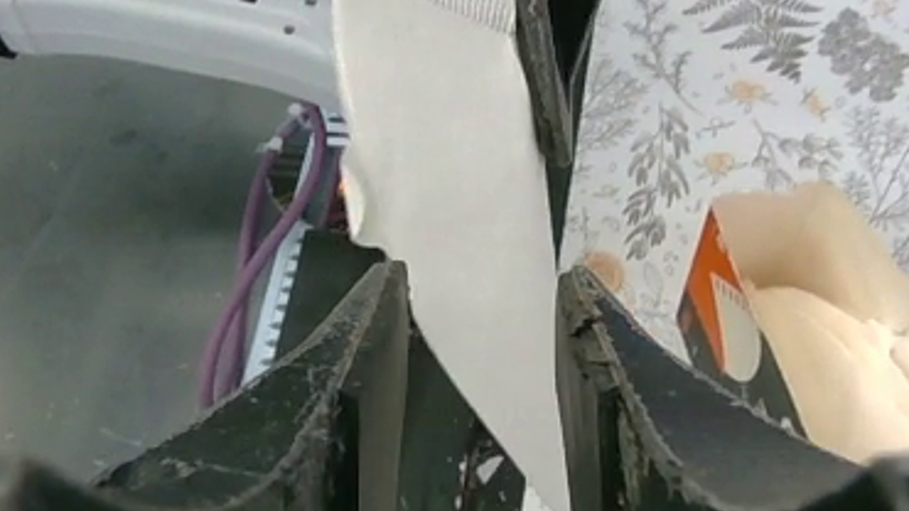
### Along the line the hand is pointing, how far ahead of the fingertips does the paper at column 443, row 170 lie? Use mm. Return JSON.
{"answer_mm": 37}

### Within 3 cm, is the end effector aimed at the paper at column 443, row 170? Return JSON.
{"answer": true}

